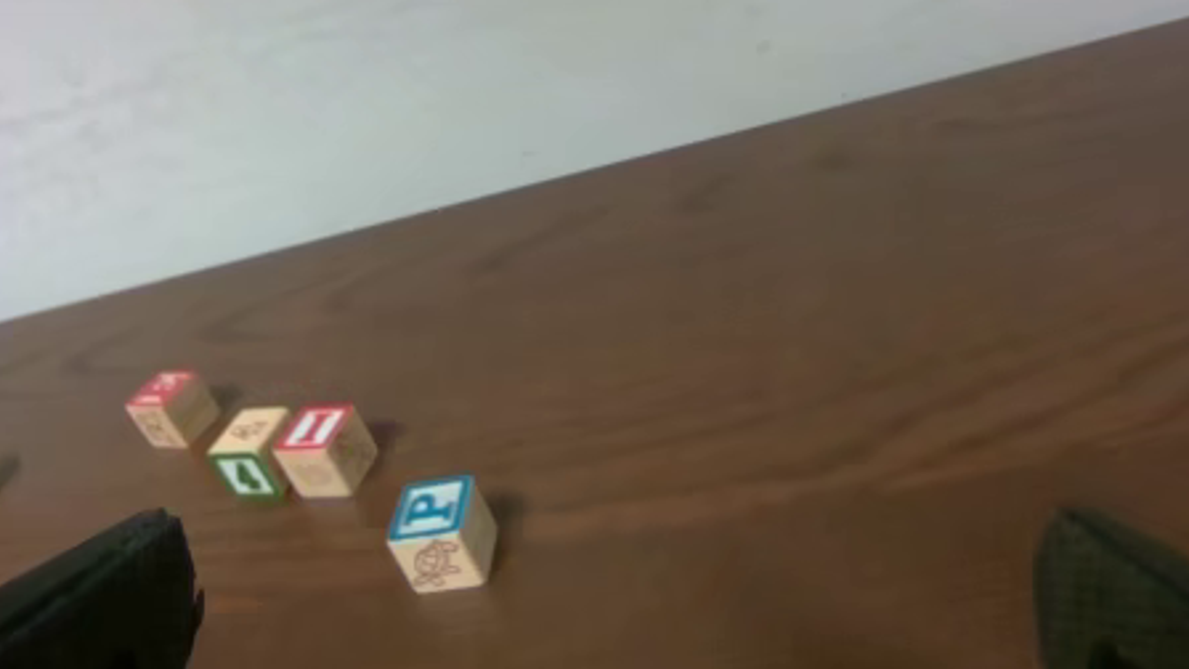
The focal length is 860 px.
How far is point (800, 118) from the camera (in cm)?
61.2
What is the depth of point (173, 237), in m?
0.70
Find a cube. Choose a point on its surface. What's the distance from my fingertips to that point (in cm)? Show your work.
Where the fingertips would meet: pixel (598, 575), depth ≈ 9.5 cm
Cube: pixel (439, 526), depth ≈ 31.8 cm
Forward = object depth − fingertip depth = 31.8 − 9.5 = 22.3 cm
Right of the fingertips ≈ -5.9 cm
Down from the fingertips ≈ 6.5 cm
Total distance = √(forward² + right² + down²) = √(22.3² + (-5.9)² + 6.5²) = 24.0 cm
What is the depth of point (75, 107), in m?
0.65
